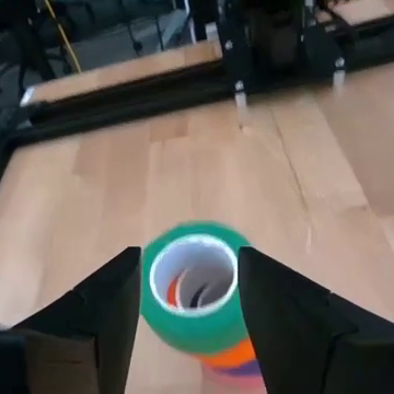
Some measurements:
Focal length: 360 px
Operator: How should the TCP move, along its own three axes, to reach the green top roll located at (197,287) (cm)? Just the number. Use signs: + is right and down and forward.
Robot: [+1.1, +4.6, +5.6]
